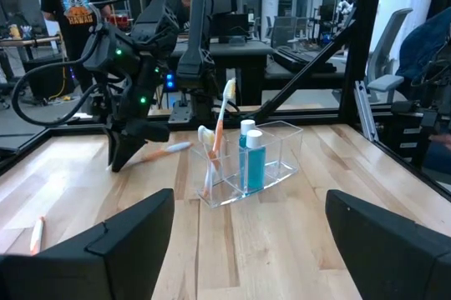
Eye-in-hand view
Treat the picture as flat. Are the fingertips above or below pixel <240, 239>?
above

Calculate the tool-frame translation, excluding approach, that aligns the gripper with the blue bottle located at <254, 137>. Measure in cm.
2.9 cm right, 5.6 cm down

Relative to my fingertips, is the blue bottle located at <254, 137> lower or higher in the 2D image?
higher

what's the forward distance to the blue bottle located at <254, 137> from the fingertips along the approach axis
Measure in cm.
about 27.6 cm

